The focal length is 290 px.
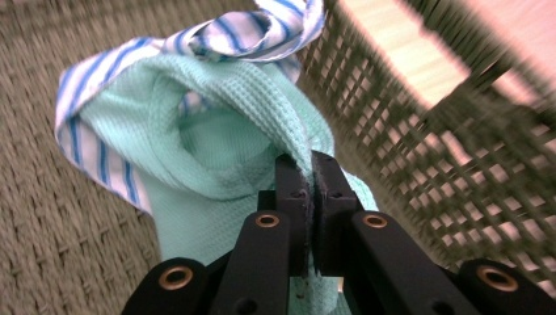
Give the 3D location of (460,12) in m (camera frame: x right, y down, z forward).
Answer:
(0.069, -0.055, 0.107)

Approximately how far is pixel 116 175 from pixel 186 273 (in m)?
0.13

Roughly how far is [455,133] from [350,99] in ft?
0.25

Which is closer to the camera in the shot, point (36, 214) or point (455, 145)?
point (455, 145)

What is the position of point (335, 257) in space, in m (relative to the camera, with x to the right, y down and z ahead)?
(0.016, 0.029, 0.081)

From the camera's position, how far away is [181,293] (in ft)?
0.17

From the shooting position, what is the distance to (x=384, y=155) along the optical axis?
19.0 centimetres

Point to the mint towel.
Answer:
(217,138)

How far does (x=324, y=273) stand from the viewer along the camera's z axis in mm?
82

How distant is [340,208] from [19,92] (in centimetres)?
22.4

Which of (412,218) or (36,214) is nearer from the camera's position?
(36,214)

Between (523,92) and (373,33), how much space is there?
18.7cm

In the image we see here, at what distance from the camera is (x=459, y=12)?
107mm

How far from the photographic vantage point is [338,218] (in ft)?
0.26

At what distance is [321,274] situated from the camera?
0.271 feet

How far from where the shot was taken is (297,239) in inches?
3.19

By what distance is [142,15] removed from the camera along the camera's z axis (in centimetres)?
22.7

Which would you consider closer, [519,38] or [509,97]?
[509,97]
